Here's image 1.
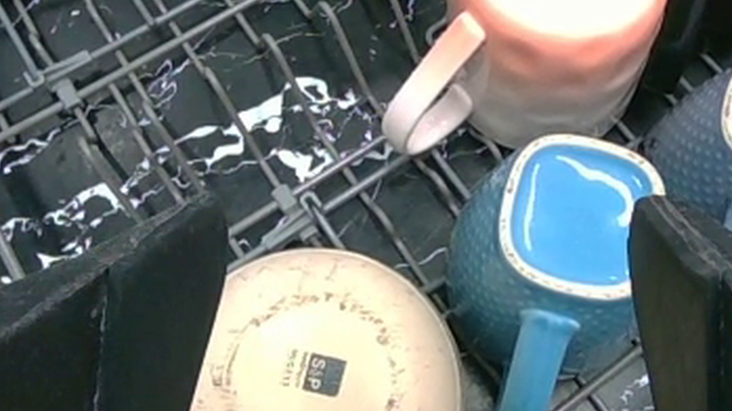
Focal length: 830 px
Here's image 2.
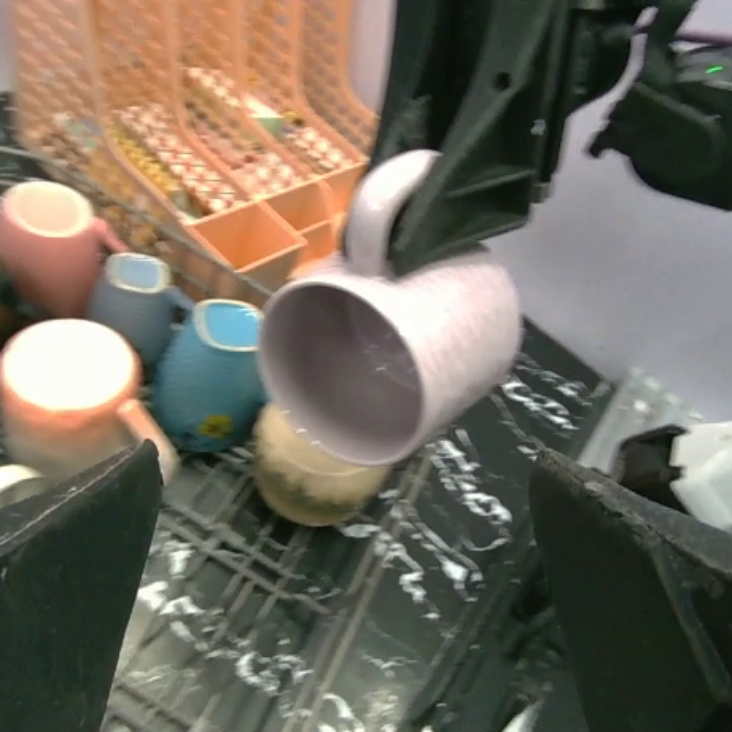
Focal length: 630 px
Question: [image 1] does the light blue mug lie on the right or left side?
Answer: right

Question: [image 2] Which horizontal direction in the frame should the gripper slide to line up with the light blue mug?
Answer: left

